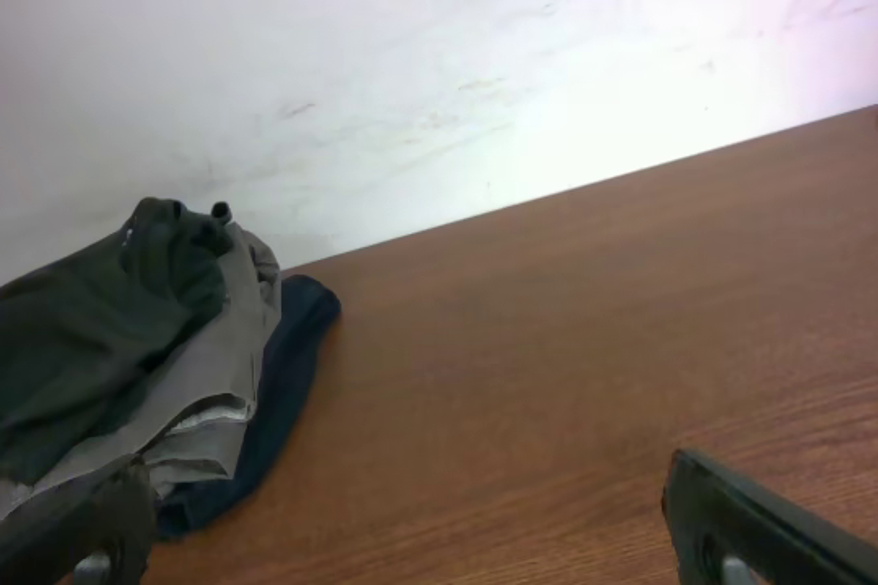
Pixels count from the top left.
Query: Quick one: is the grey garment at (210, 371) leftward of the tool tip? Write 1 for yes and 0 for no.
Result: 1
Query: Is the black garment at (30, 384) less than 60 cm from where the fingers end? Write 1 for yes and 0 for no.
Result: 1
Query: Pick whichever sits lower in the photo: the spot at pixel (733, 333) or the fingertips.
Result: The fingertips are lower in the photo.
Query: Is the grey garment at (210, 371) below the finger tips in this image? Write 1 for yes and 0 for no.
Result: 0.
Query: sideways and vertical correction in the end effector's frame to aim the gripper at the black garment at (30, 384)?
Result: Go 8.7 in left and 4.3 in down.
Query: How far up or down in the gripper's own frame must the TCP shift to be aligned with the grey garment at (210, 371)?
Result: Move 4.3 in down.
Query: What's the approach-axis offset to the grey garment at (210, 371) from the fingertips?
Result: 7.6 in along the approach axis.
